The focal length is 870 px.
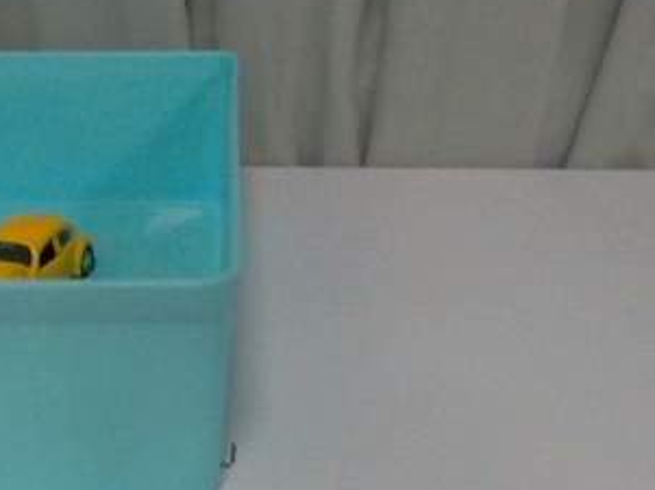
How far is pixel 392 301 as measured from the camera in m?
0.515

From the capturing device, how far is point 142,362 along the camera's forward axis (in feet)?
0.987

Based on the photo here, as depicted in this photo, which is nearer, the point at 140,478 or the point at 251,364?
the point at 140,478

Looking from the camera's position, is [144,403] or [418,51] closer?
[144,403]

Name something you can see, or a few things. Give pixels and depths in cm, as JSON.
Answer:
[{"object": "yellow beetle toy", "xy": [35, 249], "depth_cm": 47.5}]

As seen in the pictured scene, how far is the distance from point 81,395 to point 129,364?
23 mm

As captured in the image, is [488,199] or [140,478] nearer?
[140,478]

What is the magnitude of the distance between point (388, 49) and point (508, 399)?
285 millimetres

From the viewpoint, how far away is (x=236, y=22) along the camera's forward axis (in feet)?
1.992

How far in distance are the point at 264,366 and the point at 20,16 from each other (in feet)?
1.049

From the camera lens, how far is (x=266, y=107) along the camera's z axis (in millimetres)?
639

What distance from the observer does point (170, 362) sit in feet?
0.991

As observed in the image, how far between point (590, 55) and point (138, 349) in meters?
0.466

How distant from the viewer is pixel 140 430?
318mm

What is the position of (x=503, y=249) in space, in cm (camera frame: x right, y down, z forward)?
(11.5, 0.4, 59.2)

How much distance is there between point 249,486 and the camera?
358 mm

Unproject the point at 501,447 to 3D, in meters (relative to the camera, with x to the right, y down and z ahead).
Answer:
(0.079, 0.093, 0.402)

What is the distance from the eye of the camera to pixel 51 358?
29.6 cm
